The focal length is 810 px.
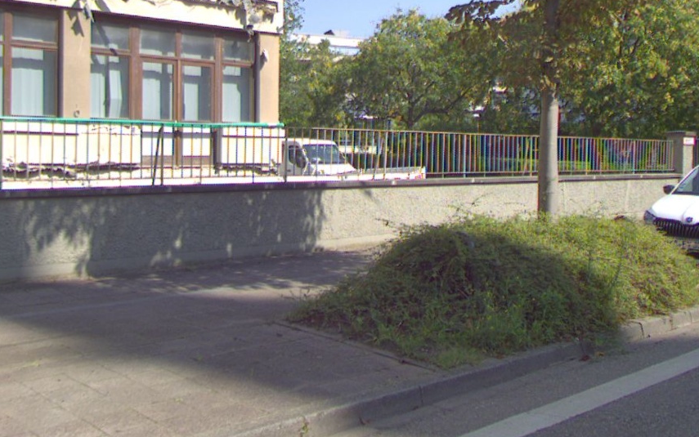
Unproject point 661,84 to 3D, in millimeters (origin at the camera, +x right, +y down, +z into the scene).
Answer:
(10006, -4214, 26989)

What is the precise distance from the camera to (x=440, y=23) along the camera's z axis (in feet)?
121

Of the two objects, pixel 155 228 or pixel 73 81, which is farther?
pixel 73 81

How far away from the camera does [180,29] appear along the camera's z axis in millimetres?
20264

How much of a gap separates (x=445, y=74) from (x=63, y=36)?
66.3 ft

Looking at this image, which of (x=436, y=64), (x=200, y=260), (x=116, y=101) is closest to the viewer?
(x=200, y=260)

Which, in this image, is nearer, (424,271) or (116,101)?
(424,271)

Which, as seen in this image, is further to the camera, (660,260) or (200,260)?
(200,260)

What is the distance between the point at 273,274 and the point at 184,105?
41.3 ft

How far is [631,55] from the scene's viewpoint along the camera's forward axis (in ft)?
97.1

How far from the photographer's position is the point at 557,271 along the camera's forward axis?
23.8 ft

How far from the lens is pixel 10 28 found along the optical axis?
1712cm

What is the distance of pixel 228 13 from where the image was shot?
68.8 ft

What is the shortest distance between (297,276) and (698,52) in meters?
21.6

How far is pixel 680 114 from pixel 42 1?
19847 mm

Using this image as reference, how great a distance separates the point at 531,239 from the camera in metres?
7.41

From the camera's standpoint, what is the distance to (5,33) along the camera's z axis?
1704 cm

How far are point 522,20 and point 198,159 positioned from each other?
1379 centimetres

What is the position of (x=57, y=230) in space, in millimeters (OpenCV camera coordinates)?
(-3196, 139, 8662)

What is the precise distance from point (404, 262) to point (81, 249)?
3750 millimetres

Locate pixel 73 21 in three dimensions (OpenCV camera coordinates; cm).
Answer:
(-639, -436, 1796)

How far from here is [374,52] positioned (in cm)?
3778

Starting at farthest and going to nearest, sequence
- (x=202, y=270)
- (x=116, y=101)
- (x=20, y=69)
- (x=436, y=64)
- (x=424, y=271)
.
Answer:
(x=436, y=64) > (x=116, y=101) > (x=20, y=69) > (x=202, y=270) > (x=424, y=271)
